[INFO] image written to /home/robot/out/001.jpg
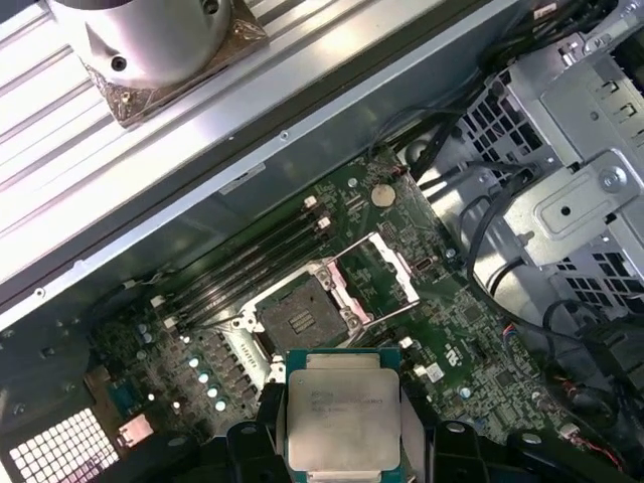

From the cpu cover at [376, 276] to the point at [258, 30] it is 0.248 meters.
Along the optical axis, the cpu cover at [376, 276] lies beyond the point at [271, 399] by 0.193 meters.
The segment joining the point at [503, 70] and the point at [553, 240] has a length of 0.117 meters.
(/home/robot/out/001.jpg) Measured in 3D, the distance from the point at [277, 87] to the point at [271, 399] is 0.309 meters.
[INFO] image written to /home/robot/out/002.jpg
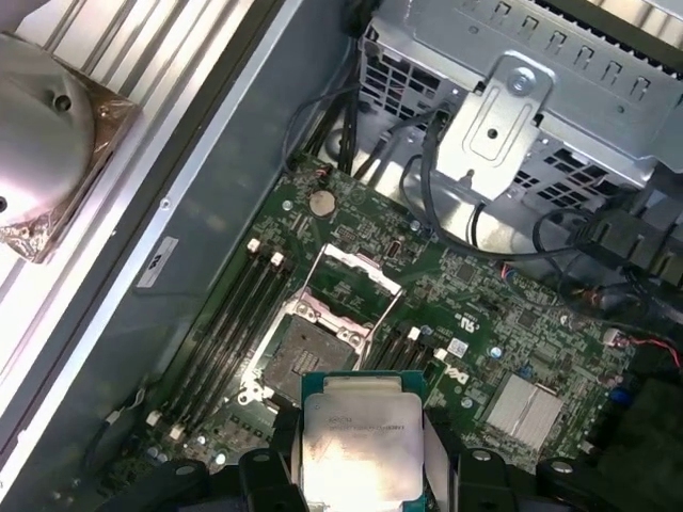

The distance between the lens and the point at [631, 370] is 0.318 meters.
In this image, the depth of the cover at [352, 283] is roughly 0.327 meters.
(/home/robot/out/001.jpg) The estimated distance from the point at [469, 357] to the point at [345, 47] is 0.298 meters.
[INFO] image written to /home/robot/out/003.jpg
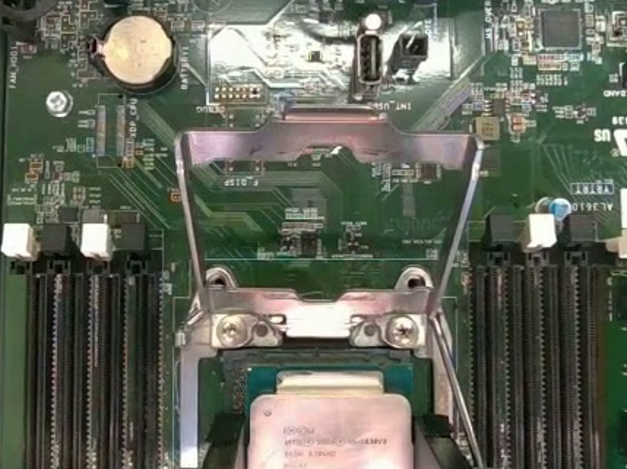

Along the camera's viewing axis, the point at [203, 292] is 0.162 meters out.
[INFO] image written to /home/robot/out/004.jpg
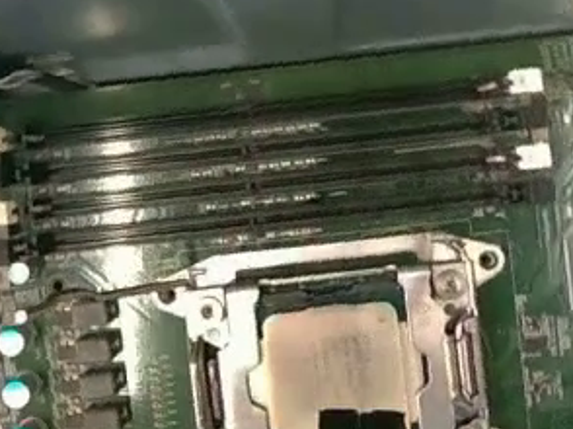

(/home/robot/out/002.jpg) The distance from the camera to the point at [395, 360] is 0.319 meters.
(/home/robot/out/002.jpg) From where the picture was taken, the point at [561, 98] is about 0.252 meters away.
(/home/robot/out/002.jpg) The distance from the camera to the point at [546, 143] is 0.261 meters.
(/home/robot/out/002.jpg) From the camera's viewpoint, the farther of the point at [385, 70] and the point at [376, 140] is the point at [376, 140].
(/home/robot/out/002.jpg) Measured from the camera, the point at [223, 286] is 0.328 meters away.
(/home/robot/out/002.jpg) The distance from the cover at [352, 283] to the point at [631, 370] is 0.222 meters.
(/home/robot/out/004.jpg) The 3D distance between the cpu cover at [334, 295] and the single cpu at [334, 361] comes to 0.018 meters.
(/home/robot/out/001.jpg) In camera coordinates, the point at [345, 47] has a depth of 0.371 meters.
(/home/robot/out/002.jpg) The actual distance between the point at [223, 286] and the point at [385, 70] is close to 0.196 meters.
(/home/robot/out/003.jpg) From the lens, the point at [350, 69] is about 0.167 meters away.
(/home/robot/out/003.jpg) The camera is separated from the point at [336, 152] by 0.166 meters.
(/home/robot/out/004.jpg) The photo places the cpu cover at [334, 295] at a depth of 0.224 meters.
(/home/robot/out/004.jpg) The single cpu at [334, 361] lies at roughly 0.222 meters from the camera.
